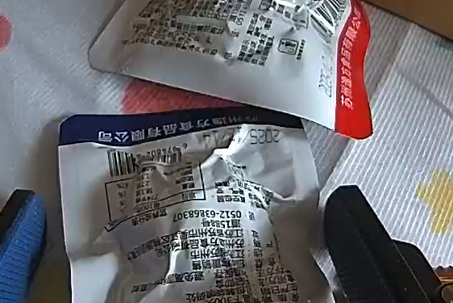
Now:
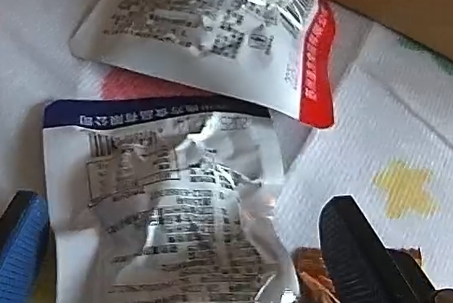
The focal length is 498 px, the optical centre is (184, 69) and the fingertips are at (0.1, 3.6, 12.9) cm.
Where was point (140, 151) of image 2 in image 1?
[162, 169]
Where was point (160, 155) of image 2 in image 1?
[184, 173]
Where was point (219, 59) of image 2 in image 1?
[247, 67]
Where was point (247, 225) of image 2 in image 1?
[279, 247]
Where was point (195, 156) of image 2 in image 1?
[222, 173]
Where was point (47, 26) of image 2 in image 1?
[63, 37]
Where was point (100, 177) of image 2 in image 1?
[120, 198]
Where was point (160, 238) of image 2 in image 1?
[184, 264]
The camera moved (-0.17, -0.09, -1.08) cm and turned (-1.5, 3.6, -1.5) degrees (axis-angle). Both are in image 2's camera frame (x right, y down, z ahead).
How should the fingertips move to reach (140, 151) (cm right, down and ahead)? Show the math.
In image 1: (162, 169)
Lens distortion: small
Without the rotation = (162, 169) rotated by (1.5, -3.6, 1.5) degrees = (128, 155)
Shift in x = 128 - 140 = -12 px
Pixels from centre = 128 - 184 = -56 px
Depth = (focal length * move right - pixels from centre * move ahead) / shift = (498 * (-0.17) - (-56) * (-1.08)) / (-12) = (-84.66 - 60.48) / (-12) = -145.14 / (-12) = 12.1 cm
Right of the camera = (x - centre x) * depth / focal length = (140 - 184) * 12.1 / 498 = -1.1 cm
Down from the camera = (y - centre y) * depth / focal length = (151 - 69) * 12.1 / 498 = 2.0 cm
From the fingertips = (right, down, depth) - fingertips = (-1.1, 2.0, 12.1) - (0.1, 3.6, 12.9) = (-1.2, -1.6, -0.8) cm
Between the fingers? maybe
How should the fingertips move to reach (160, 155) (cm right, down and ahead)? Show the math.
In image 1: (184, 173)
Lens distortion: too large to triangulate
Estimated depth: about 12.6 cm
Right of the camera = (x - centre x) * depth / focal length = (160 - 184) * 12.6 / 498 = -0.6 cm
Down from the camera = (y - centre y) * depth / focal length = (155 - 69) * 12.6 / 498 = 2.2 cm
From the fingertips = (right, down, depth) - fingertips = (-0.6, 2.2, 12.6) - (0.1, 3.6, 12.9) = (-0.7, -1.4, -0.3) cm
Between the fingers? maybe
